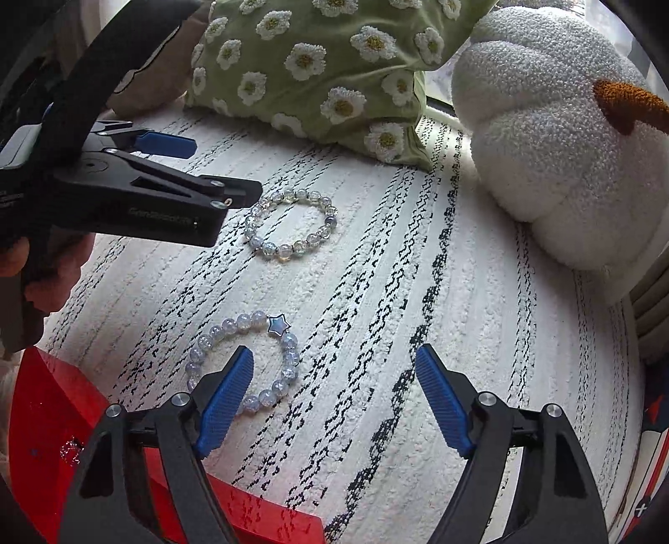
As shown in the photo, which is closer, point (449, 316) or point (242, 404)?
point (242, 404)

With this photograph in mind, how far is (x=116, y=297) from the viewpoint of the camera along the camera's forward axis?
0.153 metres

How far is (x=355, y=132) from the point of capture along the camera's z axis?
242 mm

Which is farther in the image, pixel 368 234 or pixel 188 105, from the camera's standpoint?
pixel 188 105

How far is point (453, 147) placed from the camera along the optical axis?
1.015 ft

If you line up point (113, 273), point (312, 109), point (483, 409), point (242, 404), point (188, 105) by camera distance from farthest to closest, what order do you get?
point (188, 105)
point (312, 109)
point (113, 273)
point (242, 404)
point (483, 409)

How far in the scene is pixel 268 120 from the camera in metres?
0.254

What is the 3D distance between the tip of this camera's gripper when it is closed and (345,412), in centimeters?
4.3

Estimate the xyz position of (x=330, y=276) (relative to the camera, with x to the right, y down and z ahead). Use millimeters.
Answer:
(-1, -1, 181)

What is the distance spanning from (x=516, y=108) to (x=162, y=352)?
1.169ft

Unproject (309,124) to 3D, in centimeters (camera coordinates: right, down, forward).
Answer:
(-2.5, -16.4, 24.0)

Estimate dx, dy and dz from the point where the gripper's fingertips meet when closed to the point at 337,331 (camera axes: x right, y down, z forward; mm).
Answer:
(2, -3, 33)

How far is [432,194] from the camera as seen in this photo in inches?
9.53

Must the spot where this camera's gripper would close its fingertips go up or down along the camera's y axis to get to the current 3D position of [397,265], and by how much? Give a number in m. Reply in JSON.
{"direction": "up", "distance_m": 0.046}

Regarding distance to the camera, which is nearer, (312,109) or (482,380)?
(482,380)

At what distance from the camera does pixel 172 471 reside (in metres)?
0.040

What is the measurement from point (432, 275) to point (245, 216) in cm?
15.9

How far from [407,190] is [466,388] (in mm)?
211

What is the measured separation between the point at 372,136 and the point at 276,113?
0.110 m

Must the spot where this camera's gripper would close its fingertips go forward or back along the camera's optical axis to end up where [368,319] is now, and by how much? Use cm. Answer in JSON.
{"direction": "forward", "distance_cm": 3.8}

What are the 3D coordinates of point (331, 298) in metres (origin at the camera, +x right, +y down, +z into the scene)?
(-0.001, 0.014, 0.173)

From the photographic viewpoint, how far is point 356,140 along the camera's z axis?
0.808 ft

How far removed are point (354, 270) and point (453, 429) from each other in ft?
0.442

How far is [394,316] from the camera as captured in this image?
170 millimetres

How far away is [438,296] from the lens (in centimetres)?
18.1

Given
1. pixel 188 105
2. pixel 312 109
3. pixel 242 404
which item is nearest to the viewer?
pixel 242 404

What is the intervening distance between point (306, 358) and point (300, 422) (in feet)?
0.130
